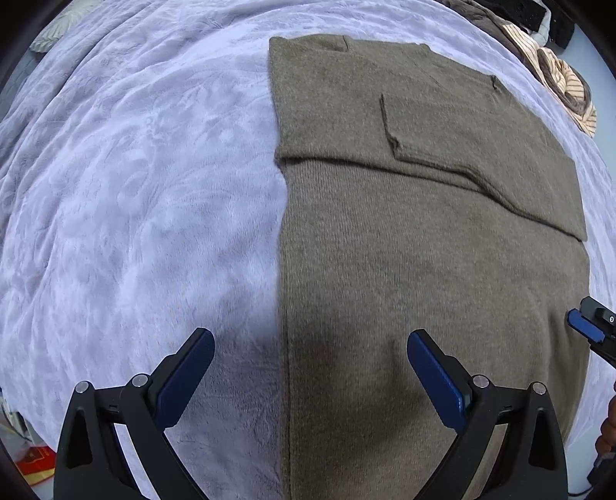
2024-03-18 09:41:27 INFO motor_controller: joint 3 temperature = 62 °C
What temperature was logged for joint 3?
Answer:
The logged temperature for joint 3 was 62 °C.
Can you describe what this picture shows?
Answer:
A gripper with blue-padded fingers is above a partly folded grey-brown cloth lying on a pale lavender, crinkled fabric surface.
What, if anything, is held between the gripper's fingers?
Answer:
Nothing
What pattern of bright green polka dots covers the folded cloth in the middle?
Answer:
It has no dots; it's plain grey-brown.
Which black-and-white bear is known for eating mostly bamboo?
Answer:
The giant panda
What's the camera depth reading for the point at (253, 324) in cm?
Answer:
13.6 centimeters
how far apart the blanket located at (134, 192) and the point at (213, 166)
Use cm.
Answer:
7.3 centimeters
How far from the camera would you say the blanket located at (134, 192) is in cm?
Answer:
14.9 centimeters
